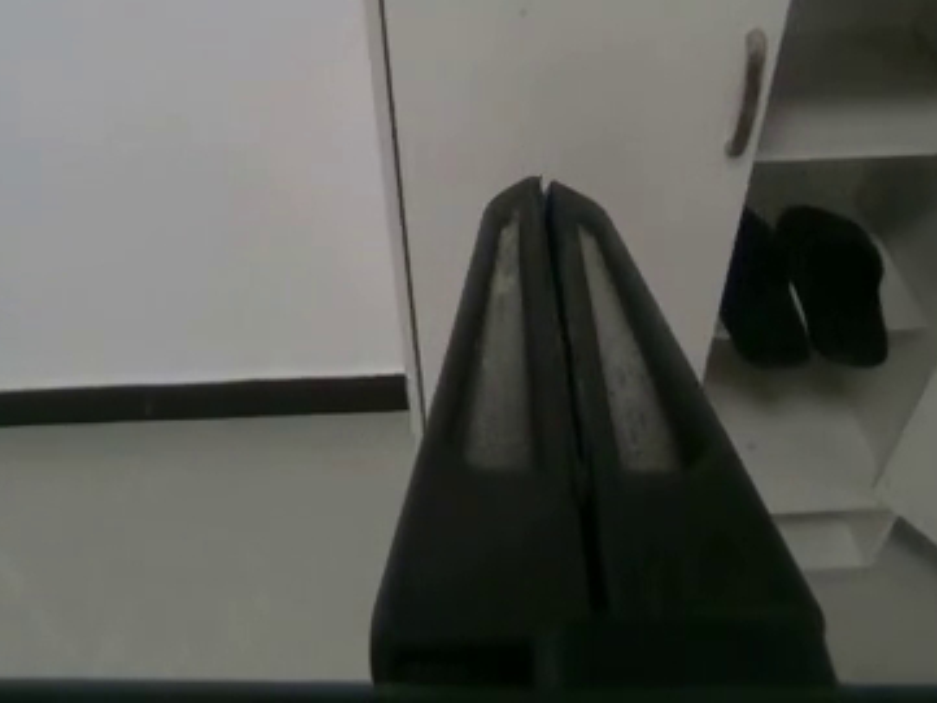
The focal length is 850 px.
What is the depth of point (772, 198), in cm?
109.5
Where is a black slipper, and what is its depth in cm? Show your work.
Pixel: (826, 245)
Edges: (801, 297), (884, 269)
Size in the image = √((884 − 801)² + (297 − 269)²) = 88 px
True size ≈ 10.1 cm
Depth = focal length × true size ÷ size in the image = 850 × 10.1 ÷ 88 = 97.6 cm
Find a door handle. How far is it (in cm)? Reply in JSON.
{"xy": [756, 37], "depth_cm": 59.3}
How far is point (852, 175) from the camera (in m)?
1.06
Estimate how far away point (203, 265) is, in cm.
114.5
